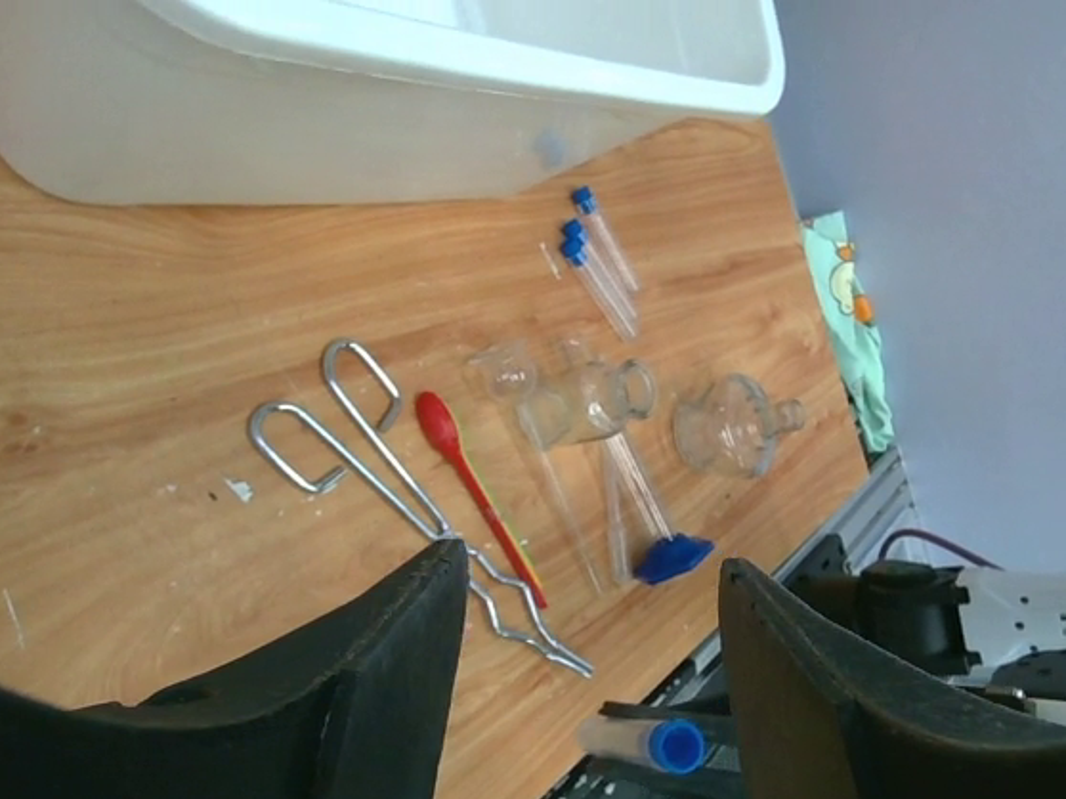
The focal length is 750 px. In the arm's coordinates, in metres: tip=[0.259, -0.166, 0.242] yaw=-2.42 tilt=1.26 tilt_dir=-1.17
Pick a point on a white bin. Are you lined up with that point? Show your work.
White bin: at (111, 100)
Spot straight below the gripper: (199, 600)
Error right in the picture: about -0.078 m
Error up in the picture: about 0.143 m
Picture right, in the arm's axes = (cos(yaw), sin(yaw)) = (cos(-2.42), sin(-2.42)) = (-0.751, -0.661)
Picture up, in the arm's axes = (-sin(yaw), cos(yaw)) = (0.661, -0.751)
Move = error right * picture right + error up * picture up = -0.078 * (-0.751, -0.661) + 0.143 * (0.661, -0.751) = (0.153, -0.056) m
New position = tip + move = (0.259, -0.166) + (0.153, -0.056) = (0.412, -0.222) m
Distance to move = sqrt(0.153^2 + (-0.056)^2) = 0.163 m
Lined up (within 0.02 m)? 0.163 >= 0.02, so no
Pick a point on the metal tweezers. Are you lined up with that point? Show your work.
Metal tweezers: at (545, 645)
Spot straight below the gripper: (199, 600)
Error right in the picture: about 0.197 m
Error up in the picture: about -0.012 m
Picture right, in the arm's axes = (cos(yaw), sin(yaw)) = (cos(-2.42), sin(-2.42)) = (-0.751, -0.661)
Picture up, in the arm's axes = (-sin(yaw), cos(yaw)) = (0.661, -0.751)
Move = error right * picture right + error up * picture up = 0.197 * (-0.751, -0.661) + (-0.012) * (0.661, -0.751) = (-0.156, -0.121) m
New position = tip + move = (0.259, -0.166) + (-0.156, -0.121) = (0.103, -0.287) m
Distance to move = sqrt((-0.156)^2 + (-0.121)^2) = 0.197 m
Lined up (within 0.02 m)? 0.197 >= 0.02, so no
